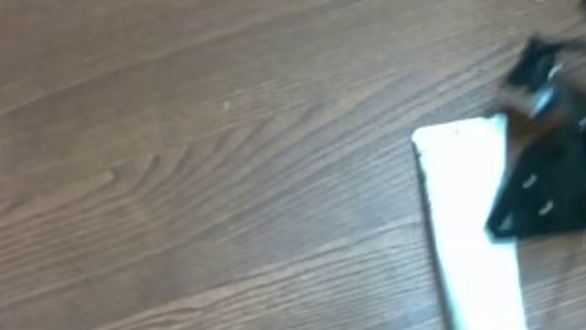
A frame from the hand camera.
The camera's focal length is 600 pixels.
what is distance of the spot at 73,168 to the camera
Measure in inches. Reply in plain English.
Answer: Looking through the camera, the spot at 73,168 is about 21.1 in away.
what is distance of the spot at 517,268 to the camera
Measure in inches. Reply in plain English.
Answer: Looking through the camera, the spot at 517,268 is about 17.7 in away.
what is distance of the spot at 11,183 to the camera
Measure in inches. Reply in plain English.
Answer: Looking through the camera, the spot at 11,183 is about 21.3 in away.
